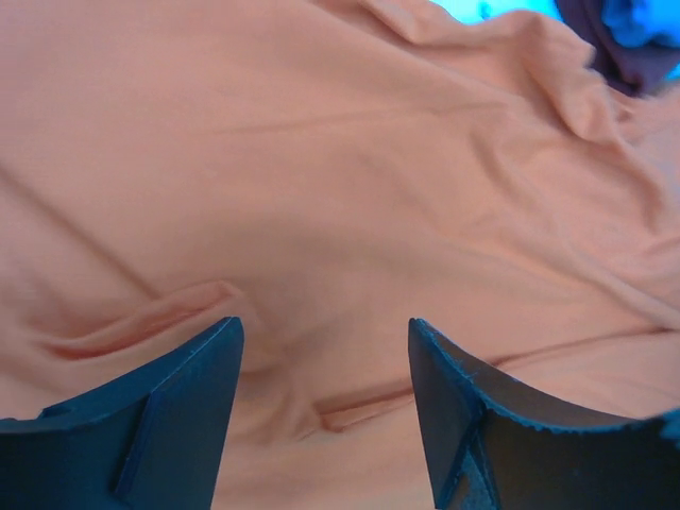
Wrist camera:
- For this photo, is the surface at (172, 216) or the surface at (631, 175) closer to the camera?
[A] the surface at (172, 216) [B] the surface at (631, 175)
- A
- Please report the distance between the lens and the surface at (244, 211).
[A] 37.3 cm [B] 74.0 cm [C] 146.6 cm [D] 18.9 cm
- D
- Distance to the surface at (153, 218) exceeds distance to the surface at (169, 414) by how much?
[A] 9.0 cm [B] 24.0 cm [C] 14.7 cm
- A
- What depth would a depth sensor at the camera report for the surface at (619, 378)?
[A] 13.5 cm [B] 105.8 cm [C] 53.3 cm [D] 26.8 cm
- D
